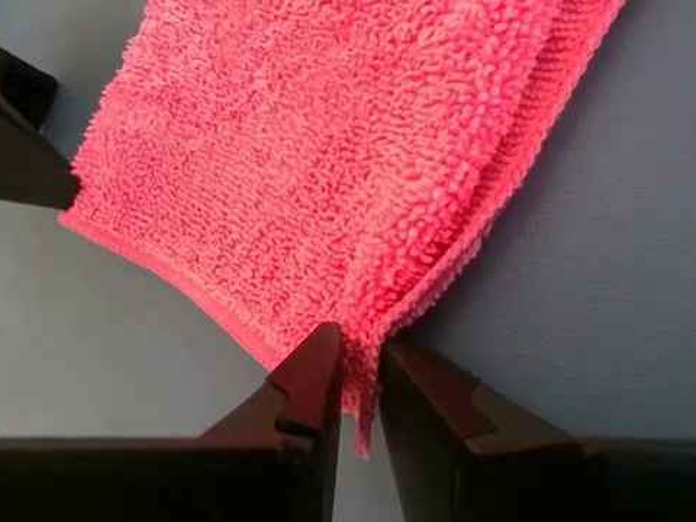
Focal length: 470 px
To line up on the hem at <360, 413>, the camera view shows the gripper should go down.
